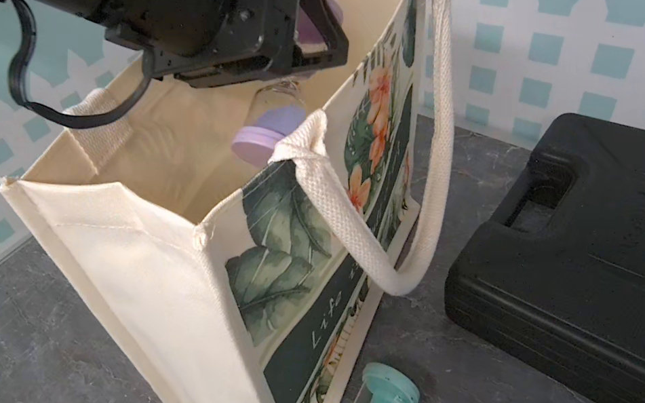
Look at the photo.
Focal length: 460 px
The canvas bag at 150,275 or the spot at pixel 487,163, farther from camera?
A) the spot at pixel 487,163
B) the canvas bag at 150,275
A) the spot at pixel 487,163
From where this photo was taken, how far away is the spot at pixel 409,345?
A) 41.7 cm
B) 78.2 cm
A) 41.7 cm
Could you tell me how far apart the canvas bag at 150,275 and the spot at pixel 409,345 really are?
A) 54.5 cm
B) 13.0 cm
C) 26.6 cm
C) 26.6 cm
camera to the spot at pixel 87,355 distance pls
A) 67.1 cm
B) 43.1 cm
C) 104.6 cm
B) 43.1 cm
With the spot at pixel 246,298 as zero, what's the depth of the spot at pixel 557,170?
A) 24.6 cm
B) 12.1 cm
A) 24.6 cm
